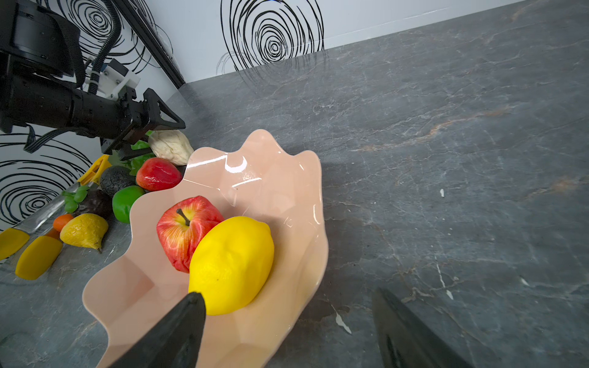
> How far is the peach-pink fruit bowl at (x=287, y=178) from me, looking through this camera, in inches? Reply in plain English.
The depth of the peach-pink fruit bowl at (x=287, y=178) is 9.4 in.
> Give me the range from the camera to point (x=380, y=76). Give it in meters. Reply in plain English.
From where the picture was taken, point (x=380, y=76) is about 0.359 m away.
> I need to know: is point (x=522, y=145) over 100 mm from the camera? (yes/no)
yes
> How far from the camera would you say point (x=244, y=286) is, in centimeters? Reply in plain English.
Measured from the camera, point (x=244, y=286) is 17.5 cm away.
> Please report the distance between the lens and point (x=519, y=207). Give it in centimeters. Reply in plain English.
From where the picture was taken, point (x=519, y=207) is about 17.5 cm away.
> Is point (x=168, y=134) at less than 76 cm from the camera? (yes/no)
yes
